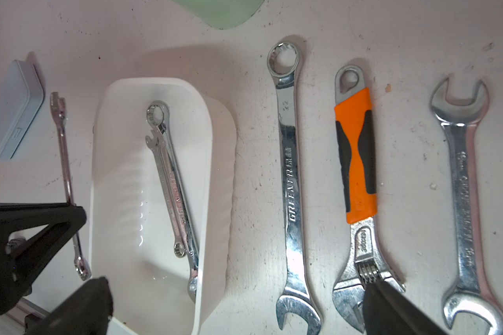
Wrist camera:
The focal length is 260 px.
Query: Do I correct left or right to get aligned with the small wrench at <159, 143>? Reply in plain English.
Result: Easy: left.
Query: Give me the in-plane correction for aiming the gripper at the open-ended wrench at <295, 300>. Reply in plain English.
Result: 47 mm to the right and 146 mm down, then it's aligned.
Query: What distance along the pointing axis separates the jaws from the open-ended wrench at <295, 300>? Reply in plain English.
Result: Around 100 mm forward.
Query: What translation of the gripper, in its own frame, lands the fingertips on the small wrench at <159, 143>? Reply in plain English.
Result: Measured from the fingertips in gripper coordinates, the small wrench at <159, 143> lies 110 mm to the left, 59 mm down and 236 mm forward.
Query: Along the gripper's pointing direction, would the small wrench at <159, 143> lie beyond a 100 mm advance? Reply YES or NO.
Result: YES
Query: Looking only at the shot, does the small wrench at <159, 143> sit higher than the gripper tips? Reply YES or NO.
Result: YES.
